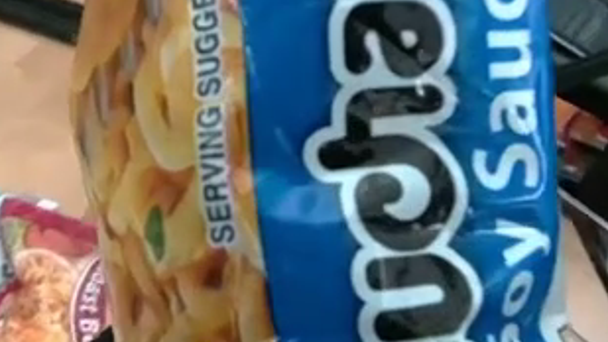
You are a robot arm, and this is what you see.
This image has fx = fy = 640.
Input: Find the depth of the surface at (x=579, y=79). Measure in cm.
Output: Looks like 66.1 centimetres.
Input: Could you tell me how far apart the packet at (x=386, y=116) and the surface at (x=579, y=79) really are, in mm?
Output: The distance is about 668 millimetres.
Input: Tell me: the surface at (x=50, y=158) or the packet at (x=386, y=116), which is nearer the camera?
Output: The packet at (x=386, y=116) is nearer.
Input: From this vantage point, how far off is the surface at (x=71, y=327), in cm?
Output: 28.1 centimetres or so.
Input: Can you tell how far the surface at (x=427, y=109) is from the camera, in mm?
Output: Somewhere near 52 millimetres.
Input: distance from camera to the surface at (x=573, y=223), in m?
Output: Maybe 0.732 metres.
